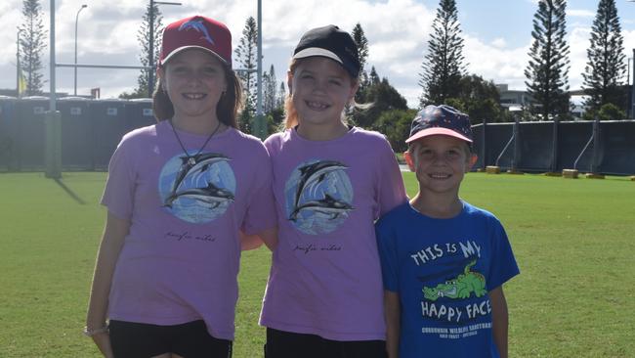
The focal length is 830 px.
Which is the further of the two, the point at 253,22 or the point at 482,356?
the point at 253,22

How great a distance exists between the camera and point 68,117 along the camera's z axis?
36.3 meters

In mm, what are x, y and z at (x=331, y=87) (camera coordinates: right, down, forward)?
(53, -342, 3115)

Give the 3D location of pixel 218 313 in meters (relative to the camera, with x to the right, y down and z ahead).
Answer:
(-0.33, 0.45, 2.76)

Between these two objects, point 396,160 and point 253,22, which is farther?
point 253,22

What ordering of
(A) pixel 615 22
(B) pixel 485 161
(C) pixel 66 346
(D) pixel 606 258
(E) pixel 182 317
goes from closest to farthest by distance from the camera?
(E) pixel 182 317
(C) pixel 66 346
(D) pixel 606 258
(B) pixel 485 161
(A) pixel 615 22

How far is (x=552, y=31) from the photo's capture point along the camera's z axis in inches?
1844

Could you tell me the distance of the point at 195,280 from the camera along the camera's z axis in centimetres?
273

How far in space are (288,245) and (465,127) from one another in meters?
0.82

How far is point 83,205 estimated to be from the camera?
47.1 ft

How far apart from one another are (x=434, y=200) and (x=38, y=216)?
10.4m

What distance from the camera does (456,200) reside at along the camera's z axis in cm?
309

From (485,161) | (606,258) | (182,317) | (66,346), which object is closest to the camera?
(182,317)

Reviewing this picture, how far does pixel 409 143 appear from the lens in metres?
3.21

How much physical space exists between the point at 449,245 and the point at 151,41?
40.4 m

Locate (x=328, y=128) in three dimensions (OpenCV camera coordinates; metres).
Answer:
(0.04, -0.19, 3.07)

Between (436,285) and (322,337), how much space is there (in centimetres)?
44

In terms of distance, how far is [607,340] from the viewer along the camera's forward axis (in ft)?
16.3

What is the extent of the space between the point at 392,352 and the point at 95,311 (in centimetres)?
104

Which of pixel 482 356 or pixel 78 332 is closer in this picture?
pixel 482 356

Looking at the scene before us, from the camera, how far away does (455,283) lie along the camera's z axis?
116 inches

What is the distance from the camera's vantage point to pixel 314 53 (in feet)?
10.1

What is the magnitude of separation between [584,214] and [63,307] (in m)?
9.39
